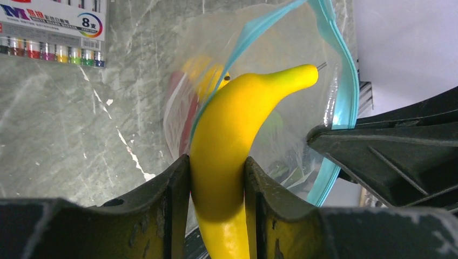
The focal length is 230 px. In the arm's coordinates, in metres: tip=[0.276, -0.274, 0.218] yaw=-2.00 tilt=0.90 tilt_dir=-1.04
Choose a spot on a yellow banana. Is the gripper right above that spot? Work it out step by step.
Yellow banana: at (241, 106)
Spot straight below the gripper: (134, 119)
Error right in the picture ≈ -0.001 m
Error up in the picture ≈ 0.035 m
Picture right, in the arm's axes = (cos(yaw), sin(yaw)) = (cos(-2.00), sin(-2.00)) = (-0.416, -0.909)
Picture up, in the arm's axes = (-sin(yaw), cos(yaw)) = (0.909, -0.416)
Move = error right × picture right + error up × picture up = -0.001 × (-0.416, -0.909) + 0.035 × (0.909, -0.416) = (0.032, -0.014) m
Target = tip + move = (0.276, -0.274) + (0.032, -0.014) = (0.308, -0.288) m
Distance to move = √(0.032² + (-0.014)²) = 0.035 m
Lined up (within 0.02 m)? 0.035 ≥ 0.02, so no
